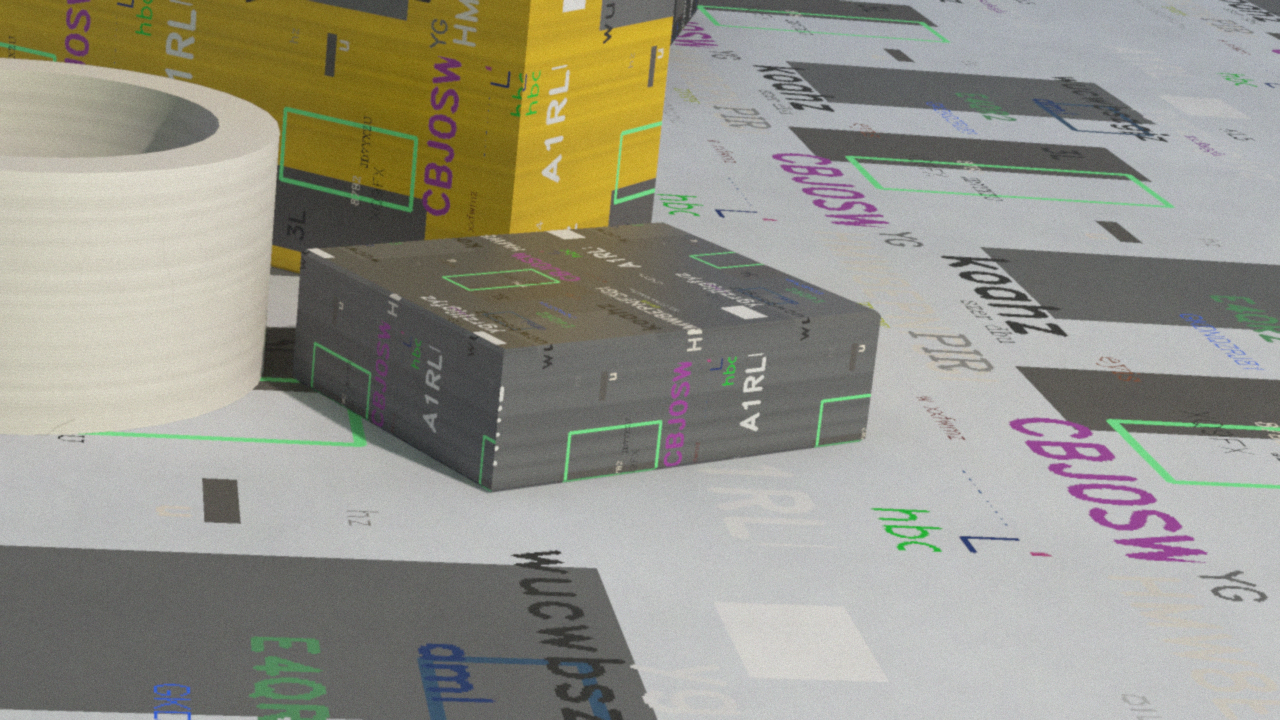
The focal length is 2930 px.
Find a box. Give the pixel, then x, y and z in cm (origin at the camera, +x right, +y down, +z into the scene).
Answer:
(582, 351), at (-1.0, -0.2, 51.9)

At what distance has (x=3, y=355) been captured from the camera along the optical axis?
0.516 meters

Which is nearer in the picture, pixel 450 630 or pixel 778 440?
pixel 450 630

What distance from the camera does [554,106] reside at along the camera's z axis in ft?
2.030

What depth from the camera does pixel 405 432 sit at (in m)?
0.537

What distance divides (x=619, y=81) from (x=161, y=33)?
0.103 metres

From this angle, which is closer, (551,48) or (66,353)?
(66,353)

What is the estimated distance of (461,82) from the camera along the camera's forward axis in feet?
2.010

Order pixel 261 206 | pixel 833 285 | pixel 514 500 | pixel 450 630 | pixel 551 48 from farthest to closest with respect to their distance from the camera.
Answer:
1. pixel 833 285
2. pixel 551 48
3. pixel 261 206
4. pixel 514 500
5. pixel 450 630

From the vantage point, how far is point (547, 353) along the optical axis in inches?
20.25

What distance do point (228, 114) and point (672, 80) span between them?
0.352m

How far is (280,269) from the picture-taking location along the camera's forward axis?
0.646 metres

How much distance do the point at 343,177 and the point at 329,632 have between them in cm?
20.3

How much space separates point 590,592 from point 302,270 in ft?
0.386

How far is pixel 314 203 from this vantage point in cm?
63.8

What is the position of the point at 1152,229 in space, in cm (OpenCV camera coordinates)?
(13.5, -3.4, 77.3)

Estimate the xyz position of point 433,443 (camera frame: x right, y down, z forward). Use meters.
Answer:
(-0.037, 0.015, 0.530)

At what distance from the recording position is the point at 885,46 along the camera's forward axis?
1.006 meters
